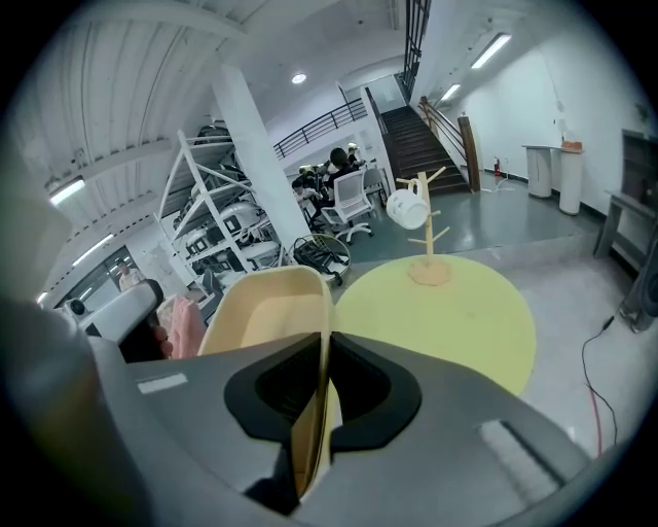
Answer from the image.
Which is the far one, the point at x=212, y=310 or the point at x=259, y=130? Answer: the point at x=212, y=310
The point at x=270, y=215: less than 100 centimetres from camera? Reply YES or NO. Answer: NO
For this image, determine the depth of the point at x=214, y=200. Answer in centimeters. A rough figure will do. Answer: approx. 127 centimetres
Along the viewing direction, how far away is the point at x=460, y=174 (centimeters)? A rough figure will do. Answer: approx. 216 centimetres
